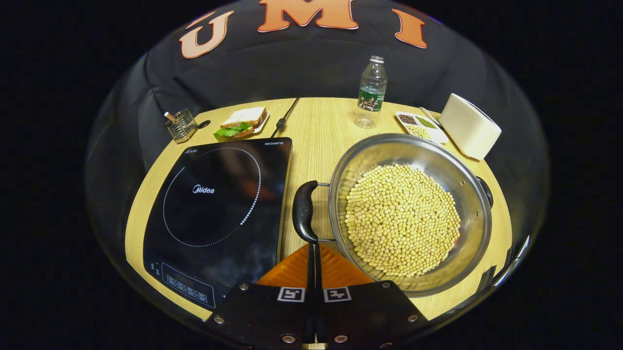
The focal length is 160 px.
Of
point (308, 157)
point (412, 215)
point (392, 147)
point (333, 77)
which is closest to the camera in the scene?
point (412, 215)

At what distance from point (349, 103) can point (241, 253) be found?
565 mm

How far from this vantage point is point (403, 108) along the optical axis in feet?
1.585

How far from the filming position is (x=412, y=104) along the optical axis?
20.97 inches

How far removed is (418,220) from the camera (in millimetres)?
199

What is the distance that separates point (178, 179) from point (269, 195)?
0.194 meters

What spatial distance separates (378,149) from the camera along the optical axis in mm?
241

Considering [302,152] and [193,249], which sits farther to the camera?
[302,152]

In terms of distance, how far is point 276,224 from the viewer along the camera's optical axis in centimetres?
17.1

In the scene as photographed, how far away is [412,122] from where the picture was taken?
38.1cm

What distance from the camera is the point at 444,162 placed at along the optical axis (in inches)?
8.56

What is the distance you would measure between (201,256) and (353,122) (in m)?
0.462

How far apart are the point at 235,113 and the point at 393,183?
1.410 ft

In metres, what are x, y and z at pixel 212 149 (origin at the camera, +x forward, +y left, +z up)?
(0.254, 0.195, 0.063)

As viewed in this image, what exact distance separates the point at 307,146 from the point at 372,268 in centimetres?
28.8

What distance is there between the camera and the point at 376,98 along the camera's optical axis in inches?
11.37

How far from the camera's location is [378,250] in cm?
17.9

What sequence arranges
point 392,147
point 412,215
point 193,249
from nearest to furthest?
1. point 193,249
2. point 412,215
3. point 392,147

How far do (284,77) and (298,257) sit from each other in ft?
2.138

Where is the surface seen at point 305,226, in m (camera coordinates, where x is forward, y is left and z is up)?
(0.143, 0.006, -0.052)

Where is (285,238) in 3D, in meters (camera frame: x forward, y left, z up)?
(0.207, 0.038, -0.098)

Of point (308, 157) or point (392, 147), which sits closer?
point (392, 147)

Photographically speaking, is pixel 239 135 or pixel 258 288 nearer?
pixel 258 288
